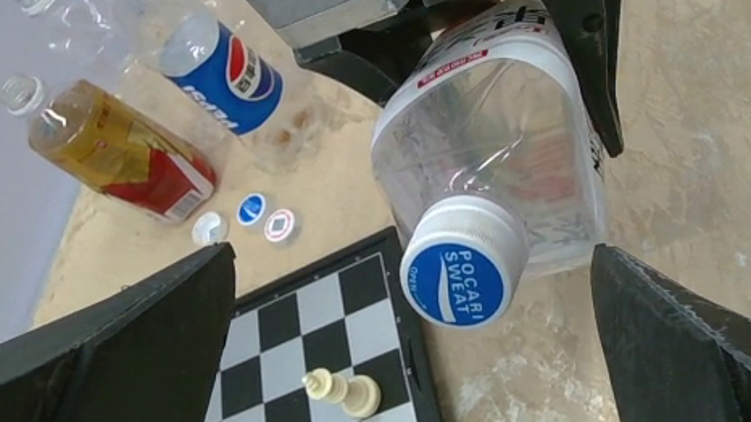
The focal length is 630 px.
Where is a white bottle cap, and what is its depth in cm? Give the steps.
Position in the image: (464, 260)
Endpoints: (438, 324), (489, 200)
Size in pixels = sqrt((489 - 438)^2 + (324 - 200)^2) = 134 px
Real size: about 3.5 cm
Distance = focal length * real size / size in pixels = 630 * 3.5 / 134 = 16.5 cm
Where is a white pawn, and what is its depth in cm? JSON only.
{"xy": [358, 393], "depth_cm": 37.9}
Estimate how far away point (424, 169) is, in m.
0.201
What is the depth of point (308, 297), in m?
0.451
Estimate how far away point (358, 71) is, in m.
0.243
